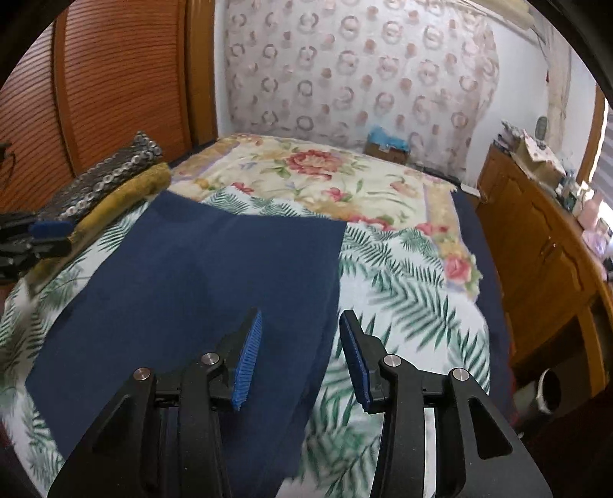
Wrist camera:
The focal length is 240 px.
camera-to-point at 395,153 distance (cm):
149.2
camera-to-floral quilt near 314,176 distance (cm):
96.3
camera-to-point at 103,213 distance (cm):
25.6
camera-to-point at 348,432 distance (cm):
13.6
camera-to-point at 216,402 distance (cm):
6.2
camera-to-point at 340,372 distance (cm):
17.2
